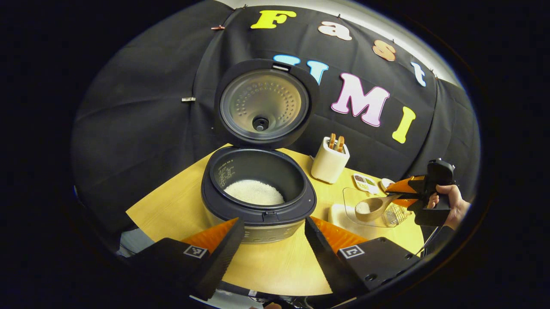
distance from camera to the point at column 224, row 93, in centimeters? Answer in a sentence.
The depth of the point at column 224, row 93 is 25.3 centimeters.

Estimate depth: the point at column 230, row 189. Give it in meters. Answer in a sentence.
In this image, the depth of the point at column 230, row 189 is roughly 0.354 meters.

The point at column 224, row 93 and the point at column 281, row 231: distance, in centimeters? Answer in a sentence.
The estimated distance from the point at column 281, row 231 to the point at column 224, row 93 is 33.8 centimeters.

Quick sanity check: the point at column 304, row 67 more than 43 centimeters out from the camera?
Yes

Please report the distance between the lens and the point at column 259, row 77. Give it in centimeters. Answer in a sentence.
The z-distance from the camera to the point at column 259, row 77 is 23.8 centimeters.

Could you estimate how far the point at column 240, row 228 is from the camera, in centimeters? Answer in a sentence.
From the lens, the point at column 240, row 228 is about 12.7 centimeters away.

